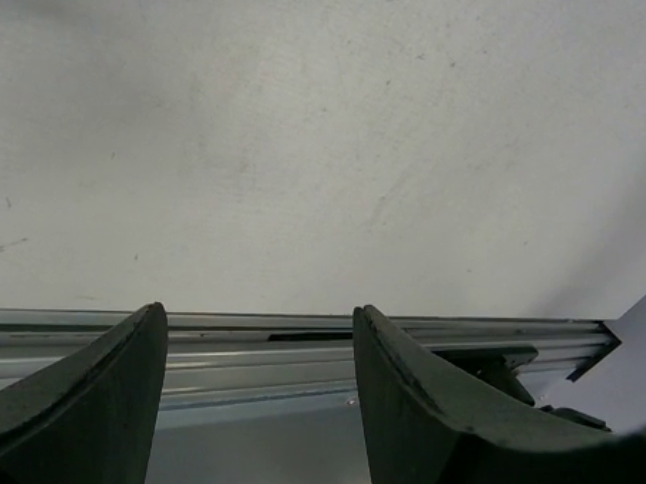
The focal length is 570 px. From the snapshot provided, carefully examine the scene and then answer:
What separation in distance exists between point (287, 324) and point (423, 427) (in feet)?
1.090

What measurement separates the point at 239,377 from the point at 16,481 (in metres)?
0.375

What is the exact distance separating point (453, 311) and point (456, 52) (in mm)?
278

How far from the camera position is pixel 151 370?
12.8cm

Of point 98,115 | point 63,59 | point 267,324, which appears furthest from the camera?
point 267,324

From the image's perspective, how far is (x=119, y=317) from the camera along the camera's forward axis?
0.314m

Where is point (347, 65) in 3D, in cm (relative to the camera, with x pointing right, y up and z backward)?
(1.1, 8.4, -26.9)

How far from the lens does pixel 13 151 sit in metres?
0.216

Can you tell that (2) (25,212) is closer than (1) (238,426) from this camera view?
Yes

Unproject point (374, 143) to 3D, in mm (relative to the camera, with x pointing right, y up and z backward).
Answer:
(28, 54, -316)

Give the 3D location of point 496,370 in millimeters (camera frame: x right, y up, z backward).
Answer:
(188, -140, -627)

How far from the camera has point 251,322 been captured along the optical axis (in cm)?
38.4

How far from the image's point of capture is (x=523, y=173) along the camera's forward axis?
0.412 meters

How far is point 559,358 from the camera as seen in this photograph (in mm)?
790

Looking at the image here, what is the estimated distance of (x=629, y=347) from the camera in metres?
0.832

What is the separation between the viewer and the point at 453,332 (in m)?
0.554

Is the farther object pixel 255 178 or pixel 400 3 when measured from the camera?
pixel 255 178

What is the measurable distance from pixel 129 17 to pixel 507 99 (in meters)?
0.230

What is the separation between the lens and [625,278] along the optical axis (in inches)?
26.69

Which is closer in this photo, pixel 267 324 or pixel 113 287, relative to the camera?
pixel 113 287

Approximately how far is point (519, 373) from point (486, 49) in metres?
0.538

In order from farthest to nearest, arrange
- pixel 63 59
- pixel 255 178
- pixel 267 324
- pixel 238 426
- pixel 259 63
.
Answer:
1. pixel 238 426
2. pixel 267 324
3. pixel 255 178
4. pixel 259 63
5. pixel 63 59
